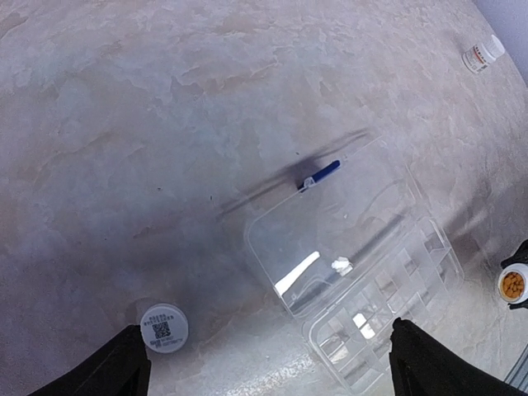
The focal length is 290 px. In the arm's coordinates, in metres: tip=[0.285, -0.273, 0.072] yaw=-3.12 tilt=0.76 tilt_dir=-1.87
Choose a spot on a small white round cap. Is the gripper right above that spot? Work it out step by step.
Small white round cap: at (163, 325)
Spot straight below the gripper: (235, 317)
Offset right in the picture ≈ -0.040 m
Offset up in the picture ≈ -0.002 m
Picture right, in the arm's axes = (cos(yaw), sin(yaw)) = (cos(-3.12), sin(-3.12)) = (-1.000, -0.022)
Picture up, in the arm's axes = (-sin(yaw), cos(yaw)) = (0.022, -1.000)
Move = offset right · picture right + offset up · picture up = -0.040 · (-1.000, -0.022) + (-0.002) · (0.022, -1.000) = (0.040, 0.003) m
Goal = tip + move = (0.285, -0.273) + (0.040, 0.003) = (0.325, -0.270) m
Length of the move = √(0.040² + 0.003²) = 0.040 m
Lined up (within 0.02 m)? 0.040 ≥ 0.02, so no
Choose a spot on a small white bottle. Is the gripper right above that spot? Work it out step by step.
Small white bottle: at (483, 54)
Spot straight below the gripper: (235, 317)
Offset right in the picture ≈ 0.306 m
Offset up in the picture ≈ 0.267 m
Picture right, in the arm's axes = (cos(yaw), sin(yaw)) = (cos(-3.12), sin(-3.12)) = (-1.000, -0.022)
Picture up, in the arm's axes = (-sin(yaw), cos(yaw)) = (0.022, -1.000)
Move = offset right · picture right + offset up · picture up = 0.306 · (-1.000, -0.022) + 0.267 · (0.022, -1.000) = (-0.300, -0.274) m
Goal = tip + move = (0.285, -0.273) + (-0.300, -0.274) = (-0.015, -0.547) m
Length of the move = √((-0.300)² + (-0.274)²) = 0.406 m
Lined up (within 0.02 m)? 0.406 ≥ 0.02, so no
